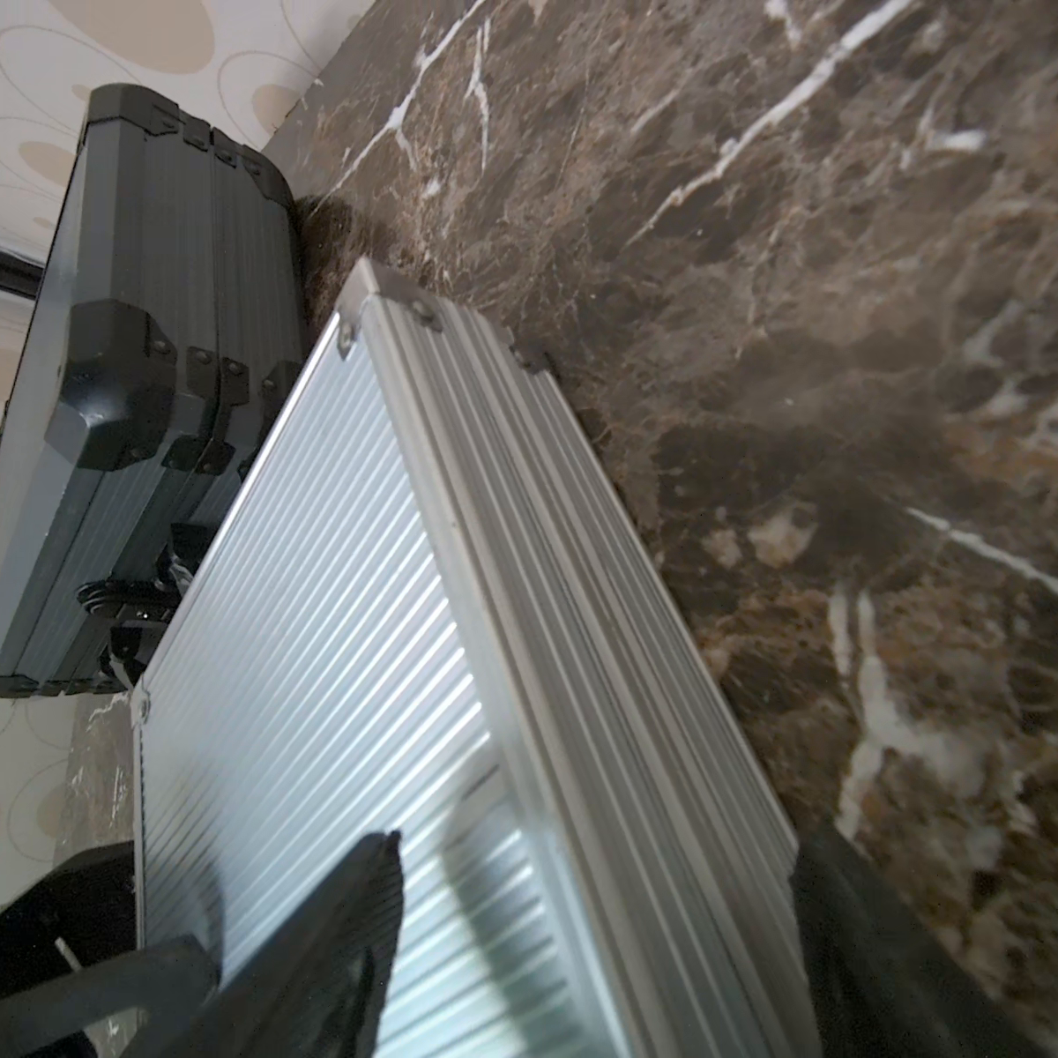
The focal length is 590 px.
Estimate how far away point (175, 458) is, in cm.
26.7
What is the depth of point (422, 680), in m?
0.125
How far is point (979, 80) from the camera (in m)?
0.120
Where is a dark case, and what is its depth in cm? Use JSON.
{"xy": [167, 343], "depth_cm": 25.7}
